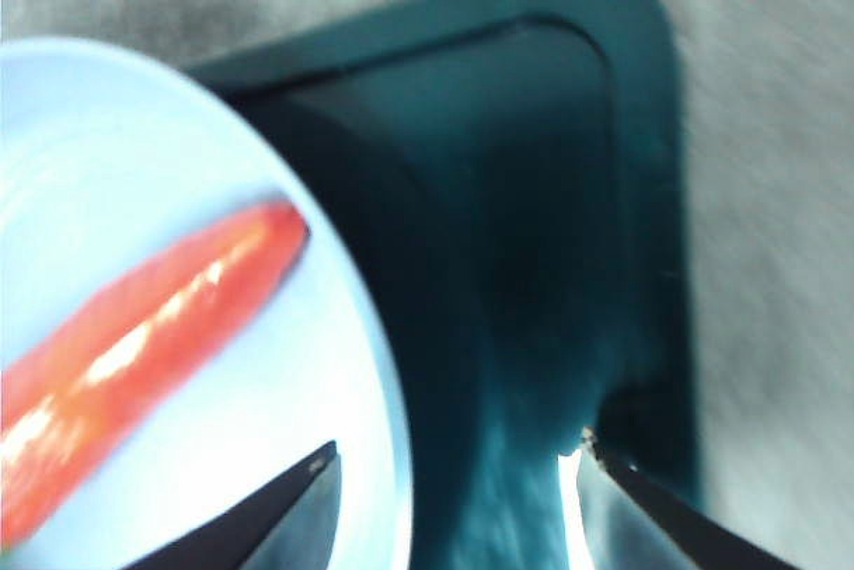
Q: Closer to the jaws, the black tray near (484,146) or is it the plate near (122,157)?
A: The black tray
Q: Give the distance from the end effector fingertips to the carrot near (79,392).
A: 108 mm
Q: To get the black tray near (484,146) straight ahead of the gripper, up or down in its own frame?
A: Up
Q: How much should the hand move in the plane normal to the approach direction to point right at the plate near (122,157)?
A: Left by 89 mm and up by 55 mm
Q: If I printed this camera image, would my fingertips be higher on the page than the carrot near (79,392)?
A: No
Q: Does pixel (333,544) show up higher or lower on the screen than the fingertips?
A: Lower
